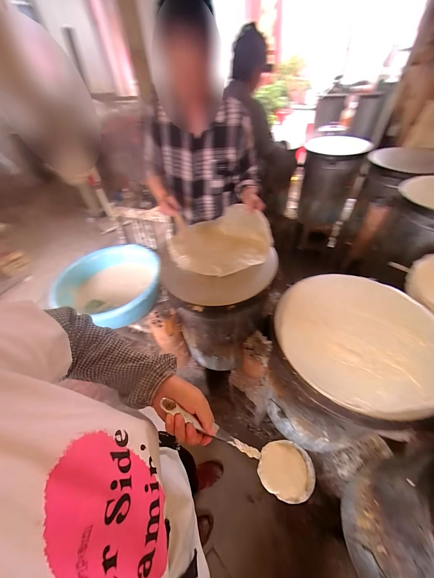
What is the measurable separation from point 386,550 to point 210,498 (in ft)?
2.735

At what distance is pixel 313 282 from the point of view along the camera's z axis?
2.155 feet

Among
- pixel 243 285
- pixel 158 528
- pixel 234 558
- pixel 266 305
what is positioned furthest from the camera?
pixel 234 558

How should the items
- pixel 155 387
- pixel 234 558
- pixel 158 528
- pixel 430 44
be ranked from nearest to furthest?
pixel 158 528, pixel 155 387, pixel 234 558, pixel 430 44

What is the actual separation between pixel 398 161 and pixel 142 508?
2.124 metres

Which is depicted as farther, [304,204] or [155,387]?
[304,204]

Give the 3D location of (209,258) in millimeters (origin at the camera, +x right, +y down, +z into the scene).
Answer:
(-27, -106, 766)

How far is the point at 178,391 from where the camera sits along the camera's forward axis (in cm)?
34.4

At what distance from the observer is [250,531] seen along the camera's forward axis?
38.48 inches

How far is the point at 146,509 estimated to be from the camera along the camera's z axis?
24.8 centimetres

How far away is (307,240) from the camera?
77.21 inches

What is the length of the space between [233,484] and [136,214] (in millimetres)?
1466

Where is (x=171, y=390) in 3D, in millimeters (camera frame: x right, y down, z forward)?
(-71, 157, 342)

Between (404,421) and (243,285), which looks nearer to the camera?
(404,421)

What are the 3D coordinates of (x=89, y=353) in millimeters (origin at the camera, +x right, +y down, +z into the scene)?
(-205, 104, 357)

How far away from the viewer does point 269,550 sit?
91.9 centimetres

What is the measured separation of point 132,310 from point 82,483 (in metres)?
0.877

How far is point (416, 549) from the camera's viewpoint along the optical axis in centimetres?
39.7

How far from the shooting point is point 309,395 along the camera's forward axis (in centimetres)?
48.6

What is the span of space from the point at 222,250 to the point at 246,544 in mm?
1250

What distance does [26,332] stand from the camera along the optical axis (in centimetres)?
26.3

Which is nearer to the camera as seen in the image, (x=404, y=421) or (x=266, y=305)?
(x=404, y=421)

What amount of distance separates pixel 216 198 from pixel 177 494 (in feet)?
3.264
